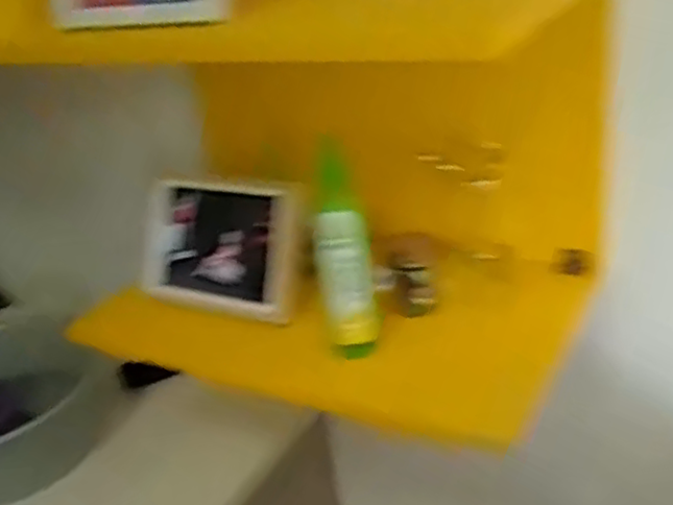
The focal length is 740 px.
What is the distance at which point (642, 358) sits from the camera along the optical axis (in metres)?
0.969

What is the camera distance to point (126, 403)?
1033 millimetres

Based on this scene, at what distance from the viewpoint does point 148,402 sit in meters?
1.074

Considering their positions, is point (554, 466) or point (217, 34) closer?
point (217, 34)

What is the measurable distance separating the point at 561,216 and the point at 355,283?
233 millimetres

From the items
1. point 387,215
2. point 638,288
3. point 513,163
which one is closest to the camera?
point 513,163

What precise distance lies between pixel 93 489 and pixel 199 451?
0.195 meters

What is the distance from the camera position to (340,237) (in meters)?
0.615

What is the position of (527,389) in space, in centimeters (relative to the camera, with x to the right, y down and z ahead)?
(20.5, 14.7, 79.4)

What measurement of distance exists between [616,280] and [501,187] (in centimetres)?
34.8

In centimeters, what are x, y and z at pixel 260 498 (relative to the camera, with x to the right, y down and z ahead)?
(-12.9, 41.6, 125.5)

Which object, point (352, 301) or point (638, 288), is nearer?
point (352, 301)

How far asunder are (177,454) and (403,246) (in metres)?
0.620

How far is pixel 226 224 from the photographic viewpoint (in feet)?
2.595

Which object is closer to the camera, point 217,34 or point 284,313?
point 217,34

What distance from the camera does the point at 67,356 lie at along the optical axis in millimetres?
1030

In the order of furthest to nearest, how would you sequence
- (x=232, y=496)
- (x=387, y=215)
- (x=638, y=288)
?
1. (x=232, y=496)
2. (x=638, y=288)
3. (x=387, y=215)

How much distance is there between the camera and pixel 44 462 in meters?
0.931

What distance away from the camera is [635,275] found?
0.955 metres

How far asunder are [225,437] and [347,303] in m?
0.659

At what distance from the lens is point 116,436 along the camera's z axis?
1032 mm

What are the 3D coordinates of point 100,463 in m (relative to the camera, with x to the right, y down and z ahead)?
(-0.324, 0.291, 1.023)

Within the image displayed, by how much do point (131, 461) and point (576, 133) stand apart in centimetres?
76.9
